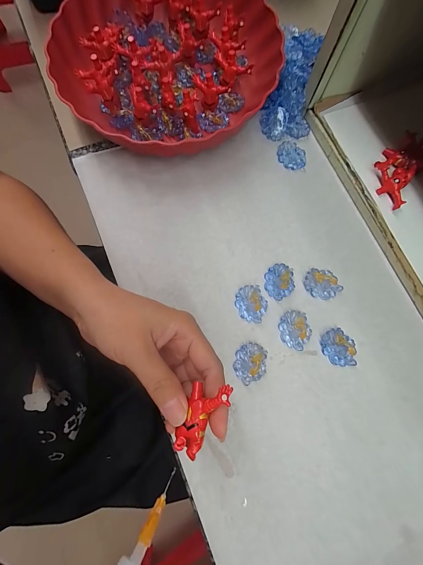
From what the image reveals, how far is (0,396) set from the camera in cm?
17.9

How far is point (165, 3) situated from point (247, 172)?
21.5 centimetres

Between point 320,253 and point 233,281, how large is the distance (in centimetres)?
10.1

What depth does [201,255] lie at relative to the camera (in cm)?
25.9

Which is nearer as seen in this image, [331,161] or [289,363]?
[289,363]

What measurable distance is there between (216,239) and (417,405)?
0.253m

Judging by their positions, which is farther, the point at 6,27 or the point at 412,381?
the point at 6,27

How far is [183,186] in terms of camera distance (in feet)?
0.905

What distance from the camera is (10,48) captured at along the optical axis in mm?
1043

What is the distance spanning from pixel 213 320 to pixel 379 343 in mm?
167

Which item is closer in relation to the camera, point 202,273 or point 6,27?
point 202,273

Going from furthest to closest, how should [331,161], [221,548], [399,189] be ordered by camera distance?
[331,161], [399,189], [221,548]

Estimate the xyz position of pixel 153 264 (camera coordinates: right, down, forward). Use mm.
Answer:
(-61, -19, 257)

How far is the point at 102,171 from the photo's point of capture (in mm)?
275

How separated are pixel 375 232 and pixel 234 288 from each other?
16.4 centimetres

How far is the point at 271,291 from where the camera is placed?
0.251m

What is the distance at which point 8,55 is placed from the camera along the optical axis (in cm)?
106.4

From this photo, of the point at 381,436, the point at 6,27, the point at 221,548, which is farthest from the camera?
the point at 6,27

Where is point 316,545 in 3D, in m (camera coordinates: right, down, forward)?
(0.089, 0.223, 0.206)

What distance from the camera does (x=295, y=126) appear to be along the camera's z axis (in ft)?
0.960

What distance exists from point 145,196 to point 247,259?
0.134 meters

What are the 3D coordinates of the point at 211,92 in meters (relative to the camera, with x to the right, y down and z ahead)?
(0.000, -0.197, 0.251)

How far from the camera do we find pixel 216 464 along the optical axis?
0.216m
